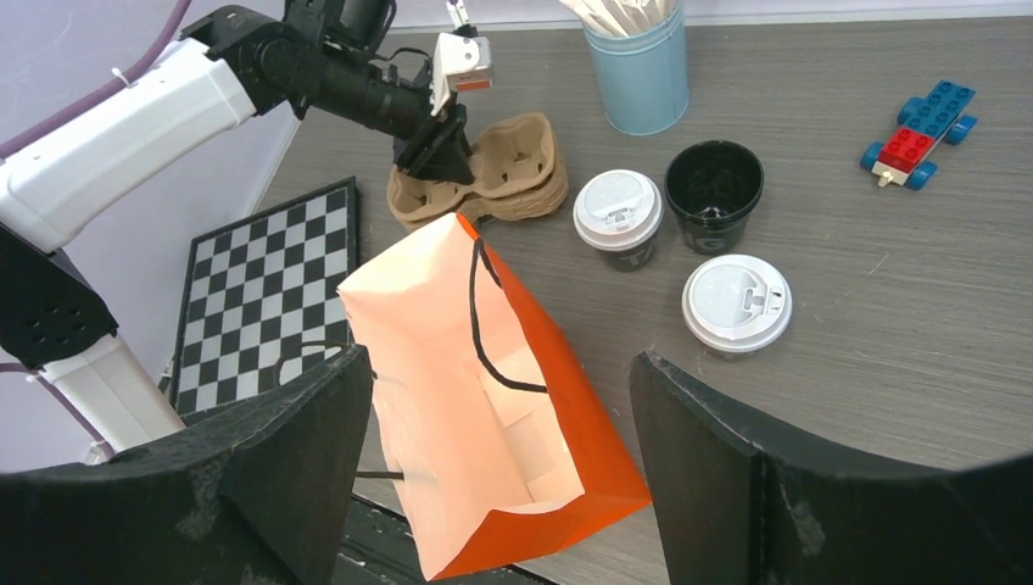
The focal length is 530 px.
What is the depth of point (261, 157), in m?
0.928
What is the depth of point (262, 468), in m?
0.084
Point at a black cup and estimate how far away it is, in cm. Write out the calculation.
Location: (715, 173)
Opposite edges: (686, 243), (732, 143)
Size in the image = √((732 − 686)² + (243 − 143)²) = 110 px
Physical size ≈ 10.6 cm
Depth = focal length × physical size ÷ size in the image = 530 × 10.6 ÷ 110 = 51.1 cm
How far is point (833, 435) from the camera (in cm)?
47.9
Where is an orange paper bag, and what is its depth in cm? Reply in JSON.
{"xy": [514, 438], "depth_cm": 57.6}
